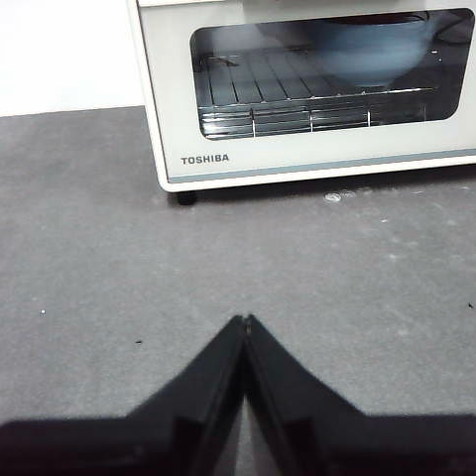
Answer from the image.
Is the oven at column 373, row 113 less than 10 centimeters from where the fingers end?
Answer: nope
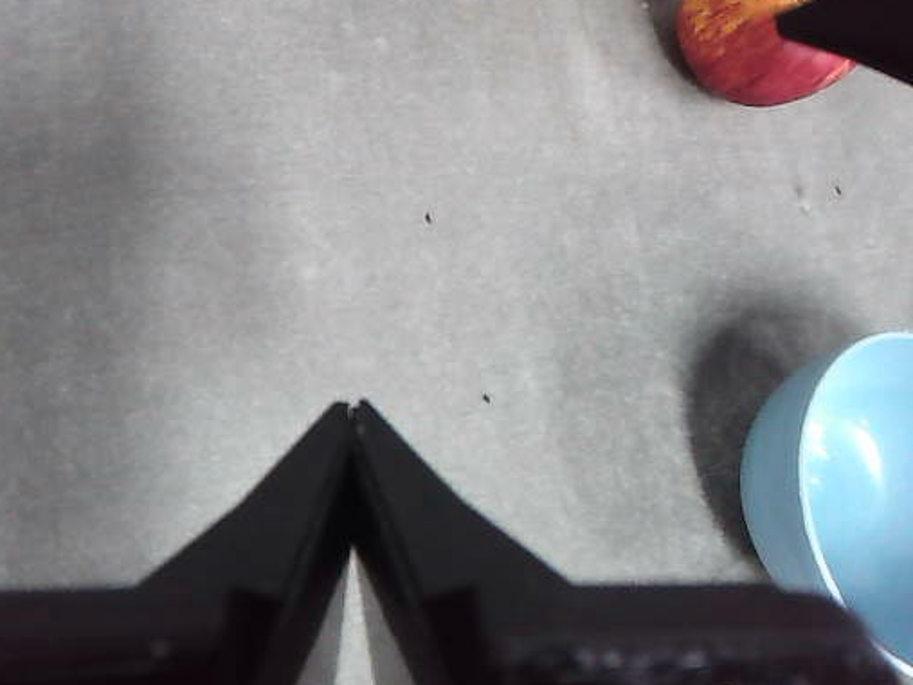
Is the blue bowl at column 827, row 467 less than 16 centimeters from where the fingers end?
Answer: nope
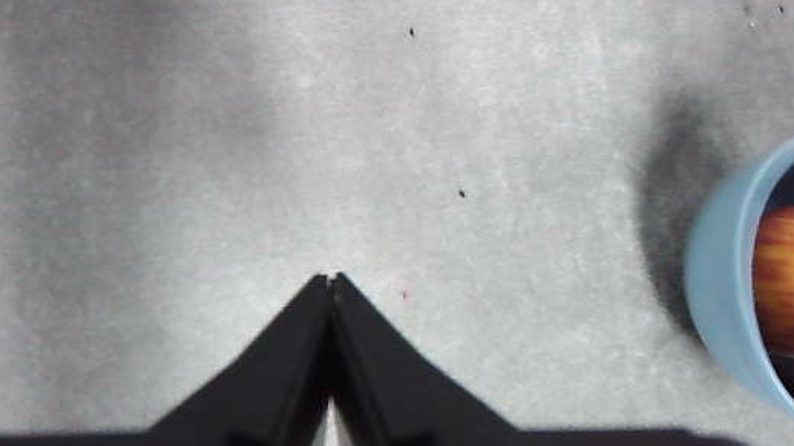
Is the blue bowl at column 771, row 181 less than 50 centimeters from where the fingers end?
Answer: yep
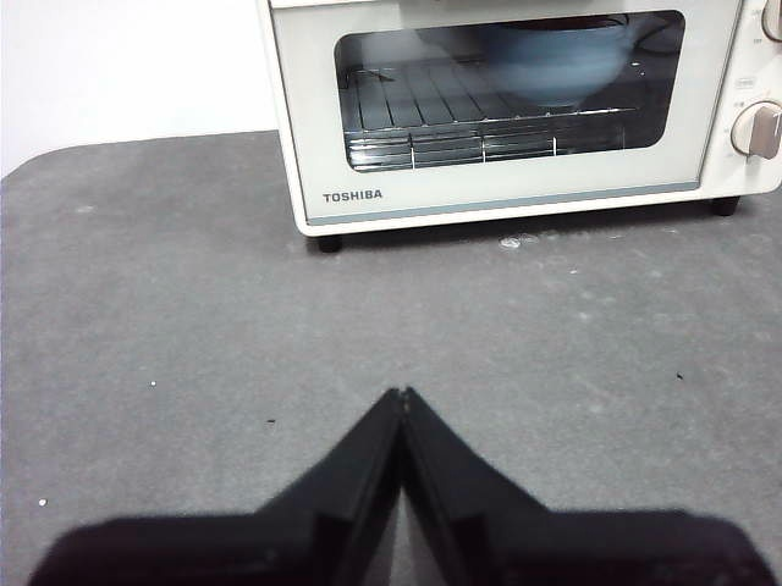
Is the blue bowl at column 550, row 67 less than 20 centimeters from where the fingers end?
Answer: nope
